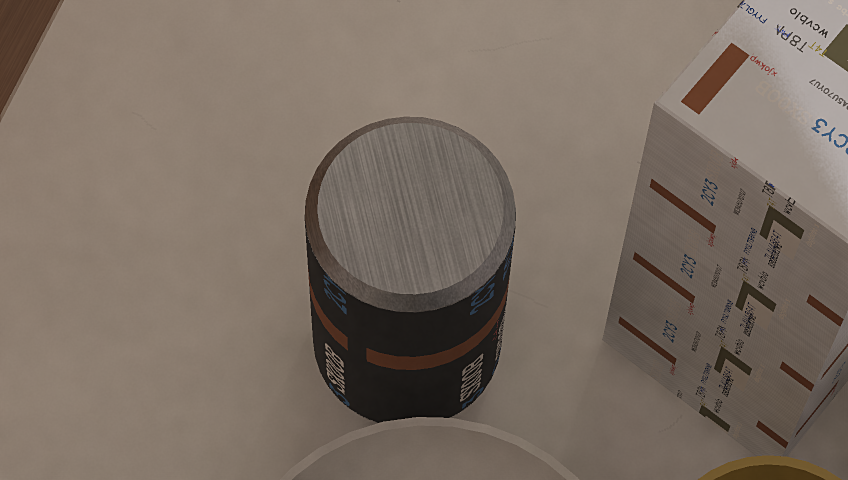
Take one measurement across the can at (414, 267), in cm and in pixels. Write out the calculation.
Physical size ~ 6.6 cm
Opposite edges: (308, 275), (510, 261)
Apparent size = sqrt((510 - 308)**2 + (275 - 261)**2) = 202 px
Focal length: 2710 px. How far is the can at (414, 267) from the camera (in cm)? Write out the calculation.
Distance from the camera = focal length * physical size / apparent size = 2710 * 6.6 / 202 = 88.5 cm
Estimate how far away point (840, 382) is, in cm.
93.0
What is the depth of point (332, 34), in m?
1.00
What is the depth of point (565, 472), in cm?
89.4
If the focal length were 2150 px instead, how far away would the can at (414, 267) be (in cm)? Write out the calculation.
Distance from the camera = focal length * physical size / apparent size = 2150 * 6.6 / 202 = 70.2 cm
